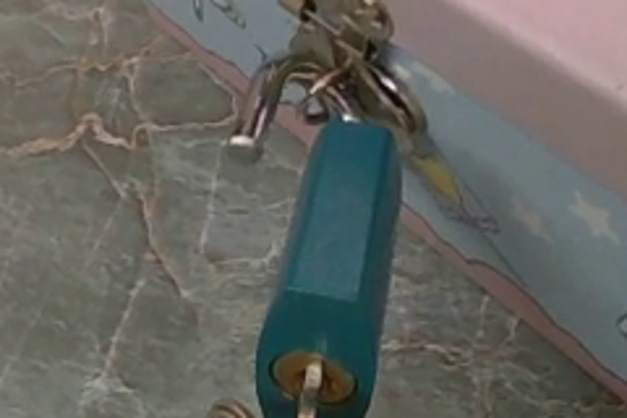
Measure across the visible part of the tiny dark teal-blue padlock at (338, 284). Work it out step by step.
Physical span ≈ 1.1 cm
Edge pixels: (282, 276), (387, 292)
Span in the image = √((387 − 282)² + (292 − 276)²) = 106 px
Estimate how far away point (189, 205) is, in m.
0.18
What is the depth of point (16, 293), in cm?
17.7
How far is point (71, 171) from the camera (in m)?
0.19
